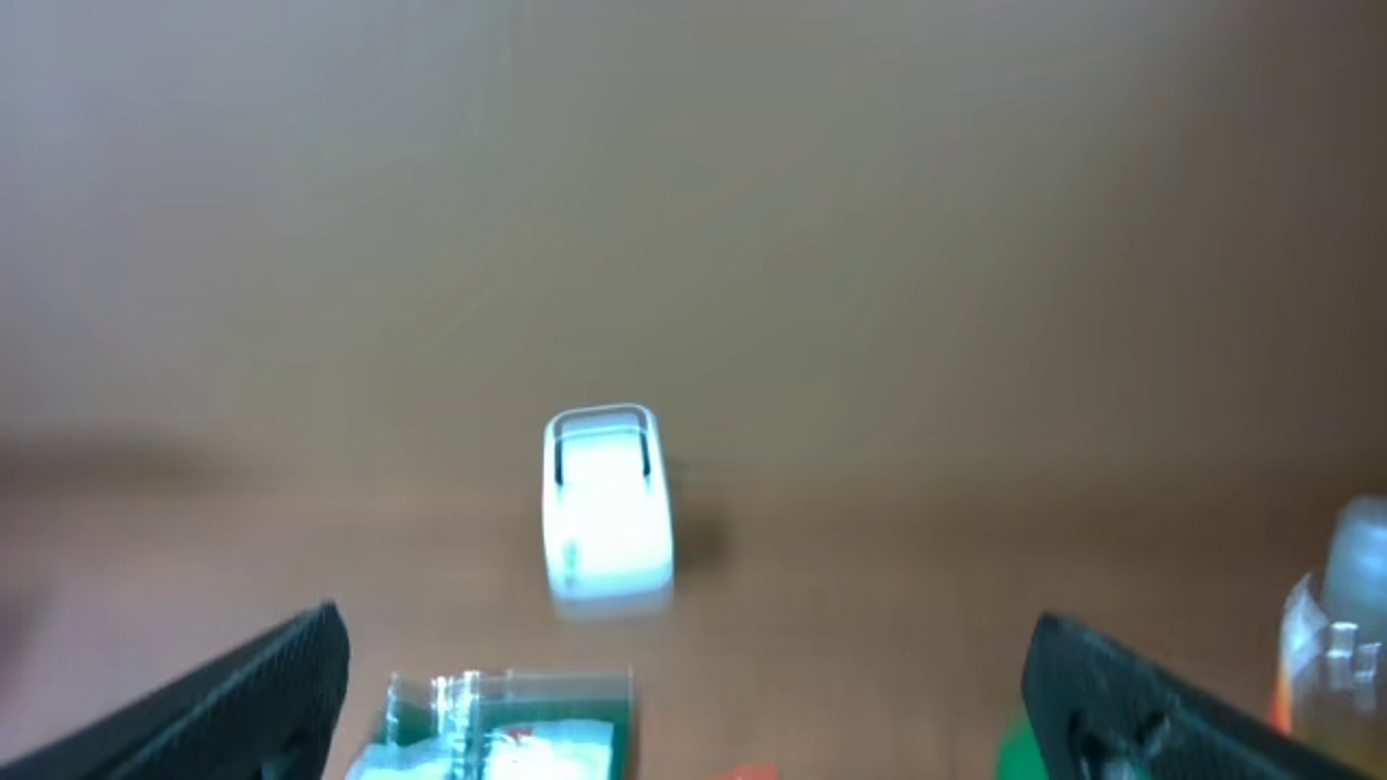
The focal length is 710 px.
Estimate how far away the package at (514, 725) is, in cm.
39.0
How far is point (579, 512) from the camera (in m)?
0.486
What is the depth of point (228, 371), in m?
0.689
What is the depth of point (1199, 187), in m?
0.516
